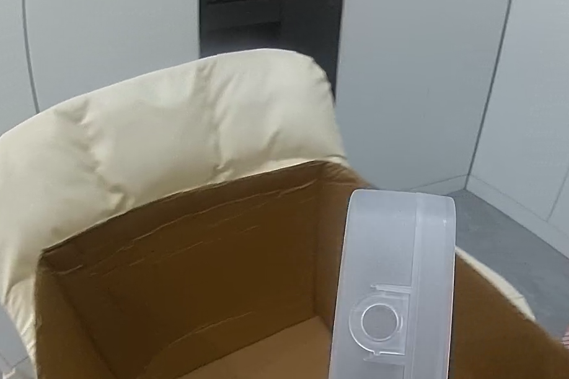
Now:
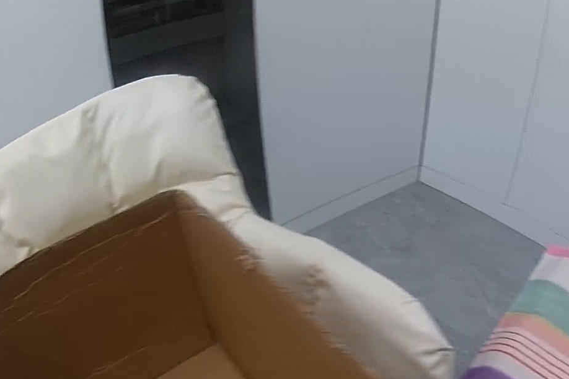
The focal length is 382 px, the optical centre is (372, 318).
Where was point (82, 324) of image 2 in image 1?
[198, 279]
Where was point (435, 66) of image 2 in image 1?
[495, 81]
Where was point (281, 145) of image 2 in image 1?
[348, 137]
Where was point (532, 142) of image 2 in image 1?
out of view
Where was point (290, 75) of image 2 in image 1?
[366, 71]
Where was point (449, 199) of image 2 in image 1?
[492, 210]
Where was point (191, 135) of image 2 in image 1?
[308, 113]
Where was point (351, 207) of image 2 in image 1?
hidden
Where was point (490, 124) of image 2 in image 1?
[542, 143]
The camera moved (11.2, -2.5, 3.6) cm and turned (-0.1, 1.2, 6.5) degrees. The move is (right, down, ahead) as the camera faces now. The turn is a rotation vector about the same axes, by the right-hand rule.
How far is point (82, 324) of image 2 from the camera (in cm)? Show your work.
In image 1: (198, 279)
Lens distortion: too large to triangulate
Depth by eye ≈ 30.4 cm
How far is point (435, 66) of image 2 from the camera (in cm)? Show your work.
In image 1: (495, 81)
Lens distortion: too large to triangulate
Depth by eye ≈ 123.6 cm
